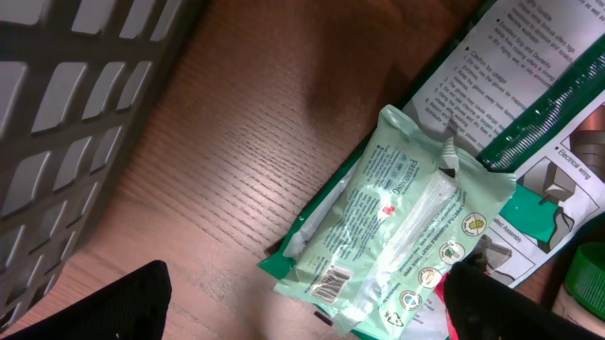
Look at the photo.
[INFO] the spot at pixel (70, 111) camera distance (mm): 110
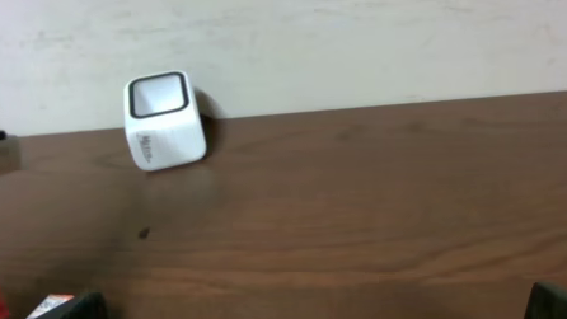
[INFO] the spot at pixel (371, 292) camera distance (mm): 299
